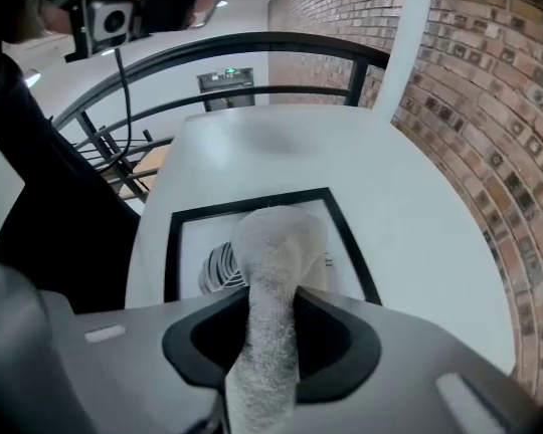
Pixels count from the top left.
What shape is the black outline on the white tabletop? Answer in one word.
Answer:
Rectangle
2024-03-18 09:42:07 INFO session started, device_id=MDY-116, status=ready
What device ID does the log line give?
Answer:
The log line gives the device ID as MDY-116.
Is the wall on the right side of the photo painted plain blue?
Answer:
No, the wall on the right is brick.
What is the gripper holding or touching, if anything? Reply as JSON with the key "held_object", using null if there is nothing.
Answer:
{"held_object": "white cloth"}
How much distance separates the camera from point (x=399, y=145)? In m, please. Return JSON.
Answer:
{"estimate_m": 0.271}
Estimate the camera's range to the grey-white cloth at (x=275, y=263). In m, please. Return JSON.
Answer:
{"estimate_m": 0.103}
